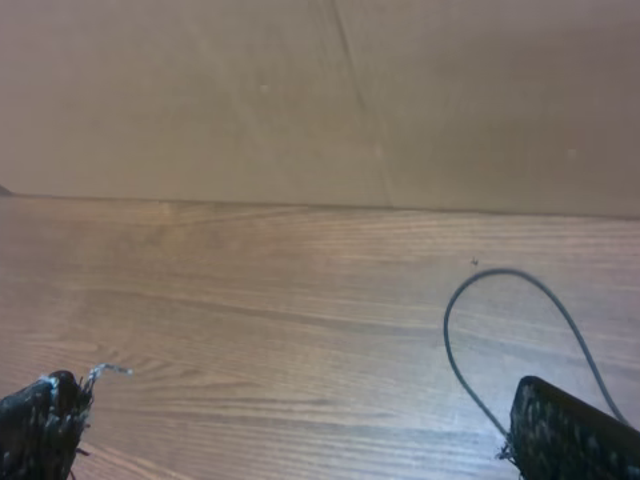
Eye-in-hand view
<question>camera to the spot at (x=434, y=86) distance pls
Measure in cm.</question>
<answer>About 39.4 cm.</answer>
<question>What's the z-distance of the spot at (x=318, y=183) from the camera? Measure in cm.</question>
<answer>58.1 cm.</answer>
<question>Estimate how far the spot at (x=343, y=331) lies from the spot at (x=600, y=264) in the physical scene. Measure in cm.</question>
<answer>Just about 29.3 cm.</answer>
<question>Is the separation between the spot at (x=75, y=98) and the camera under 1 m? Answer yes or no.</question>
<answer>Yes.</answer>
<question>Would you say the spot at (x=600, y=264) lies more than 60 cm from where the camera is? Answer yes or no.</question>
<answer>No.</answer>
